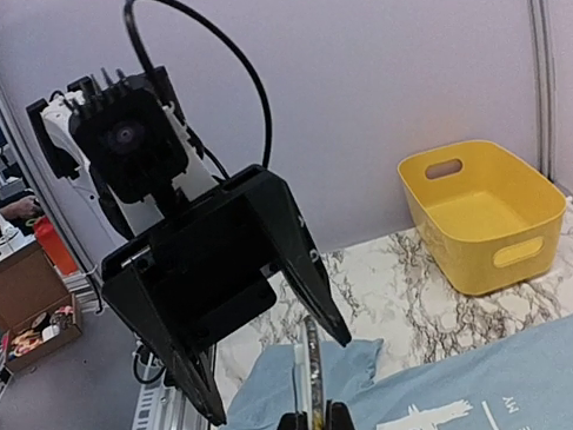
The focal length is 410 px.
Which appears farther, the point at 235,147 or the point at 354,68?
the point at 235,147

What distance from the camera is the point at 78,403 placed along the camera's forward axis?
0.584m

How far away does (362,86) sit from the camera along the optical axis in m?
0.691

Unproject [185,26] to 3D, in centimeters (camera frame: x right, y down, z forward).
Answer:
(-17.1, -31.7, 62.0)

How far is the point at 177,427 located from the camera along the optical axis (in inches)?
19.86

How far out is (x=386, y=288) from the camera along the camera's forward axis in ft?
2.078

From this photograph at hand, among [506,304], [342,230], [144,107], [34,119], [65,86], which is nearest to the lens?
[144,107]

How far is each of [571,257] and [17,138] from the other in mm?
1020

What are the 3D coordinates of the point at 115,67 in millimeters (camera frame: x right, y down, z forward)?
(-301, -259, 642)

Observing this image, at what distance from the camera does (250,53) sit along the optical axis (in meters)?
0.652

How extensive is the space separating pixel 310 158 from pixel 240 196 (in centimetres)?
57.2

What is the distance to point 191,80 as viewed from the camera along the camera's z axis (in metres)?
0.665

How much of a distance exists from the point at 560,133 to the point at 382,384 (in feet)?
2.056

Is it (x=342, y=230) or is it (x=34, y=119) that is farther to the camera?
(x=342, y=230)

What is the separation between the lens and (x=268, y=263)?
21.9 cm

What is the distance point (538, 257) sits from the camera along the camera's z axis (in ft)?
1.684

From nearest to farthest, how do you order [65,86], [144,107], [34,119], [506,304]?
[144,107] < [34,119] < [506,304] < [65,86]

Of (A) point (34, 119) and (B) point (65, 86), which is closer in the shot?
(A) point (34, 119)

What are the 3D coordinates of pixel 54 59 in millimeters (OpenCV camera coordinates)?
(-423, -284, 621)

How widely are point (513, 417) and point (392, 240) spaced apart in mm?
411

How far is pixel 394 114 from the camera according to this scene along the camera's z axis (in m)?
0.720

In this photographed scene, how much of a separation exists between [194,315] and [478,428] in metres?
0.366

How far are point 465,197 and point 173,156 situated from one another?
72.4cm
